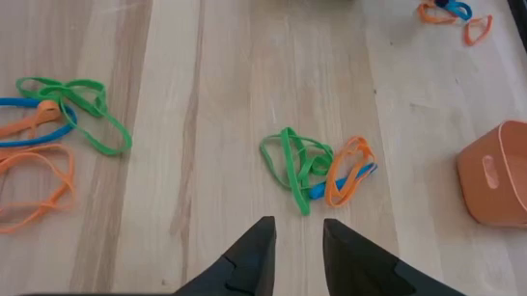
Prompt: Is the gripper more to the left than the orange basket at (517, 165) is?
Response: Yep.

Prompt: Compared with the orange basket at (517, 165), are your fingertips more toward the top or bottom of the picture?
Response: Bottom.

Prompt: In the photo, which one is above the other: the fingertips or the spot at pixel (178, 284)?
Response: The fingertips.

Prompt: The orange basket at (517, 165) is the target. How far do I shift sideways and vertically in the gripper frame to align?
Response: Right: 28.4 cm, down: 6.4 cm.

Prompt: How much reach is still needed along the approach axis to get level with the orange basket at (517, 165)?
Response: 25.6 cm.

